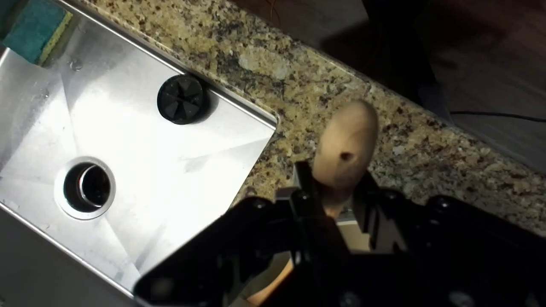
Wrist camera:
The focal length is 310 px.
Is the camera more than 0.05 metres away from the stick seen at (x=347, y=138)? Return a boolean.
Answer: true
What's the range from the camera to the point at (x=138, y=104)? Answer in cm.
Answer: 55.0 centimetres
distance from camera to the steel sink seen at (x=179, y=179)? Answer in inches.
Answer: 21.4 inches
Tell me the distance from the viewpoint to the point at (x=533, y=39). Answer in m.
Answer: 1.119 metres
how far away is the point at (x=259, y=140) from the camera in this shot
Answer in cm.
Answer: 52.4 centimetres
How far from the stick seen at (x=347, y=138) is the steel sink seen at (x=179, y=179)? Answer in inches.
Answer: 18.1 inches
